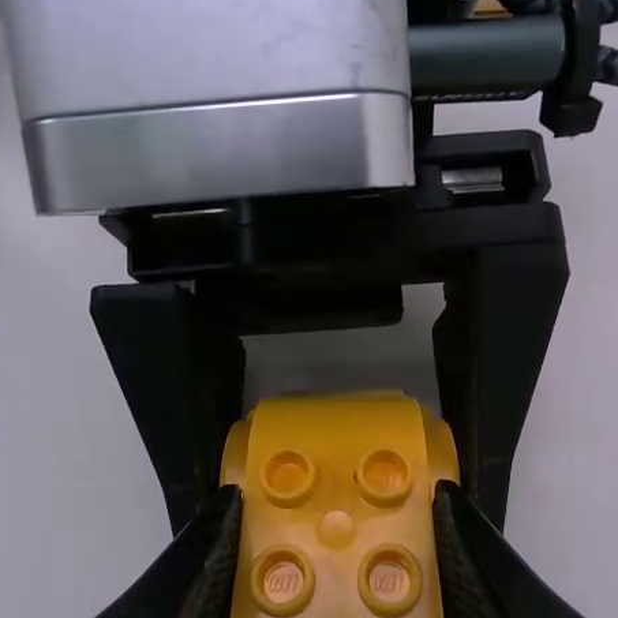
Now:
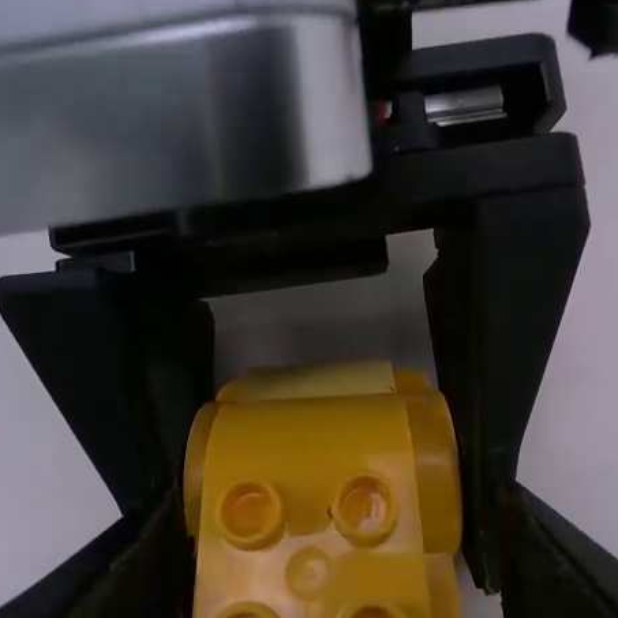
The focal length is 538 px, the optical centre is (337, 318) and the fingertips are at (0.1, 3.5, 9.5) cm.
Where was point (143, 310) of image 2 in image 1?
[198, 326]
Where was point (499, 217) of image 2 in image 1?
[497, 261]
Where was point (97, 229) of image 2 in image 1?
[170, 258]
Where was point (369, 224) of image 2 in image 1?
[391, 268]
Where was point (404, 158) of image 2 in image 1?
[424, 214]
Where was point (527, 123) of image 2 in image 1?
[520, 196]
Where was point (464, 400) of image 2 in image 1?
[464, 428]
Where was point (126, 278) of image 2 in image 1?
[192, 299]
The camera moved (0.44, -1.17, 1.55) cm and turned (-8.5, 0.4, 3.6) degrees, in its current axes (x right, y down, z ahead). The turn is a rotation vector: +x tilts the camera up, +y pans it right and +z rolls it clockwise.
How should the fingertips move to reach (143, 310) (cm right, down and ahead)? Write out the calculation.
Same point in image 1: (198, 326)
Lens distortion: small
Without the rotation = (198, 326) rotated by (8.5, -0.4, -3.6) degrees = (191, 255)
Disparity in y = 255 - 310 = -55 px
Pixels from centre = 255 - 318 = -63 px
Depth = (focal length × move down - pixels from centre × move ahead) / disparity = (538 × (-1.17) - (-63) × 1.55) / (-55) = (-629.46 - (-97.65)) / (-55) = -531.81 / (-55) = 9.7 cm
Right of the camera = (x - centre x) × depth / focal length = (143 - 337) × 9.7 / 538 = -3.5 cm
Down from the camera = (y - centre y) × depth / focal length = (310 - 318) × 9.7 / 538 = -0.1 cm
Offset = (right, down, depth) - fingertips = (-3.5, -0.1, 9.7) - (0.1, 3.5, 9.5) = (-3.6, -3.6, 0.2) cm
Between the fingers? no
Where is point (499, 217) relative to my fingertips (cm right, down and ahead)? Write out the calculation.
Same point in image 1: (497, 261)
Lens distortion: small
Without the rotation = (497, 261) rotated by (8.5, -0.4, -3.6) degrees = (491, 168)
Disparity in y = 168 - 217 = -49 px
Pixels from centre = 168 - 318 = -150 px
Depth = (focal length × move down - pixels from centre × move ahead) / disparity = (538 × (-1.17) - (-150) × 1.55) / (-49) = (-629.46 - (-232.5)) / (-49) = -396.96 / (-49) = 8.1 cm
Right of the camera = (x - centre x) × depth / focal length = (499 - 337) × 8.1 / 538 = 2.4 cm
Down from the camera = (y - centre y) × depth / focal length = (217 - 318) × 8.1 / 538 = -1.5 cm
Offset = (right, down, depth) - fingertips = (2.4, -1.5, 8.1) - (0.1, 3.5, 9.5) = (2.3, -5.0, -1.4) cm
Between the fingers? no
